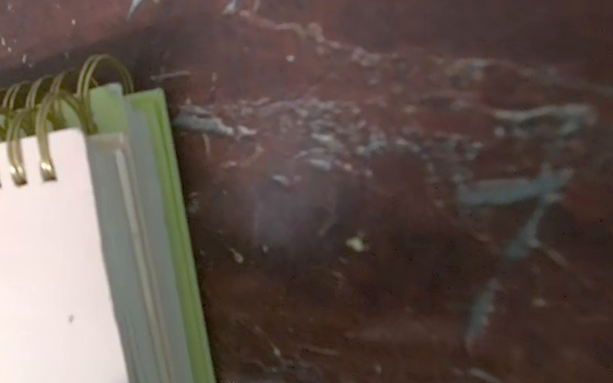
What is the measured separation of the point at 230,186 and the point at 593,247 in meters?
0.055

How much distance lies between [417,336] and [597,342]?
0.023 m

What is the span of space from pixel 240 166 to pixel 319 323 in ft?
0.103

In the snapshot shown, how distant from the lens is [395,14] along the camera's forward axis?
0.089 m

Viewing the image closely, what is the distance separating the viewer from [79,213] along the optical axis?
0.087 metres

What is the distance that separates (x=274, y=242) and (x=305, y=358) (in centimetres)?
2.2

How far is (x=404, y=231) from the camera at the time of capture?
96mm

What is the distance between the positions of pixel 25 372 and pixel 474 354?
8.5 centimetres

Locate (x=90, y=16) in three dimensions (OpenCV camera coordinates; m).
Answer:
(-0.047, -0.037, 0.107)

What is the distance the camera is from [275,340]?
0.361ft

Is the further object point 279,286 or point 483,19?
point 279,286

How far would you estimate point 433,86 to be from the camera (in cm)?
9.0

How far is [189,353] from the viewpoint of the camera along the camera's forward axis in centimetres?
11.0

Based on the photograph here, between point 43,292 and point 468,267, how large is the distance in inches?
2.93

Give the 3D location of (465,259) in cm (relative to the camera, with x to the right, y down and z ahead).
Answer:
(2.2, 1.0, 9.5)

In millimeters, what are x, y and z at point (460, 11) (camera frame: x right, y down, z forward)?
(20, -24, 86)

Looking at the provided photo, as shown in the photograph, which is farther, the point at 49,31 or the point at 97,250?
the point at 49,31

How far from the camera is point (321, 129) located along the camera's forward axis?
0.317ft

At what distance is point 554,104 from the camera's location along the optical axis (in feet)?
0.281

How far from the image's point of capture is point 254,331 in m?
0.112
